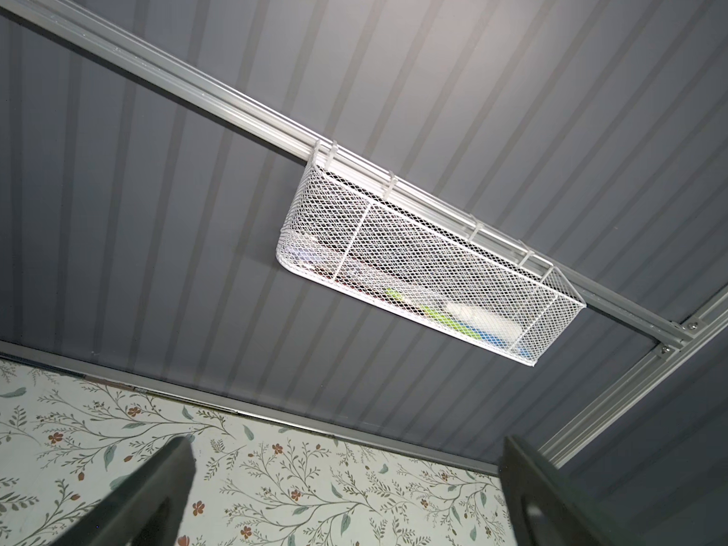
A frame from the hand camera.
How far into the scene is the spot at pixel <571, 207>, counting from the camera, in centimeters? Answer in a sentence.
The distance between the lens and the spot at pixel <571, 207> is 50.0cm.
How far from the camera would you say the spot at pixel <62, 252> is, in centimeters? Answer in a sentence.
The depth of the spot at pixel <62, 252> is 42.3cm.
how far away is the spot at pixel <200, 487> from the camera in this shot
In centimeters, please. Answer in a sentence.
Along the camera's viewing axis, the spot at pixel <200, 487> is 44.7cm out.
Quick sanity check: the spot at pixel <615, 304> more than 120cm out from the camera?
No.
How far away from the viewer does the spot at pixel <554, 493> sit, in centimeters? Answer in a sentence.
The depth of the spot at pixel <554, 493> is 7.4cm.
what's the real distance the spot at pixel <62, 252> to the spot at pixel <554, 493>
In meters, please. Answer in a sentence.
Going straight from the spot at pixel <62, 252> to the spot at pixel <554, 493> covers 0.594m.
